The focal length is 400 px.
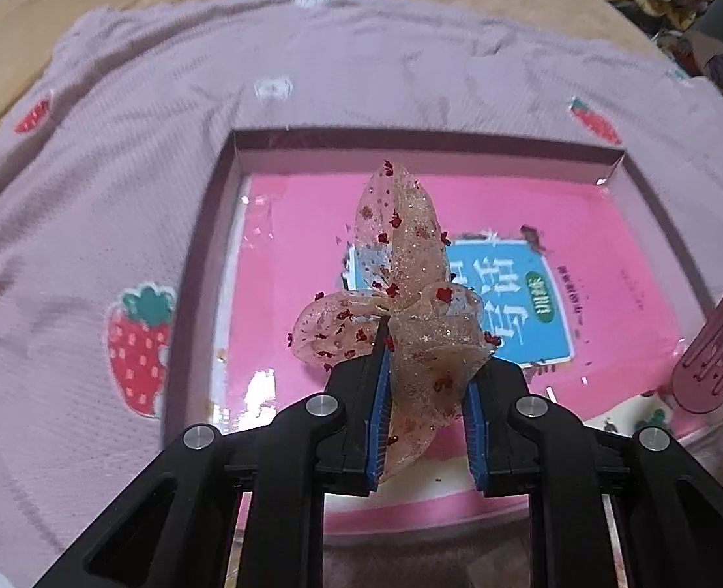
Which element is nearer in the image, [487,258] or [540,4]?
[487,258]

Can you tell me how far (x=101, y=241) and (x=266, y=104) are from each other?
168 mm

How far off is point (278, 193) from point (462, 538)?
0.228 meters

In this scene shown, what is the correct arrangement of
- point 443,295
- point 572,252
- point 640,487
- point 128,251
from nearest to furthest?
1. point 640,487
2. point 443,295
3. point 128,251
4. point 572,252

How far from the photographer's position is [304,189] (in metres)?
0.260

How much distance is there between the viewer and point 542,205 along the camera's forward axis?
268 mm

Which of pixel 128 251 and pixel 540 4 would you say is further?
pixel 540 4

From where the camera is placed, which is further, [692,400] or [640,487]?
[692,400]

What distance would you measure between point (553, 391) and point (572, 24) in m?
0.638

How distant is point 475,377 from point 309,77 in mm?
313

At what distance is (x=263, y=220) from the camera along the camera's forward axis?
24.7cm

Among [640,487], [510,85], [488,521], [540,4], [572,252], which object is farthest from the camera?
[540,4]

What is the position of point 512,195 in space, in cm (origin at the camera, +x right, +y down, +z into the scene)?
(10.9, -7.0, 26.9)

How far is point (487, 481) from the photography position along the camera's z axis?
0.067 metres

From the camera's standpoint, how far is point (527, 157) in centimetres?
26.6

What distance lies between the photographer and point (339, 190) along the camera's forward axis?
0.857ft

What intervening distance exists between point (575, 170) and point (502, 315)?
0.150 meters

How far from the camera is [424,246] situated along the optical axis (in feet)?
0.402

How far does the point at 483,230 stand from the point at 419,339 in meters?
0.171

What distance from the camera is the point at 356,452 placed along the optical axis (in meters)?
0.075

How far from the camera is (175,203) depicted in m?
0.241

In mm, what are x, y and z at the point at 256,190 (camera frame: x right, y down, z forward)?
(-72, -67, 259)

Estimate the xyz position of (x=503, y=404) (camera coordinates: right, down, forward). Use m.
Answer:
(0.030, 0.025, 0.082)
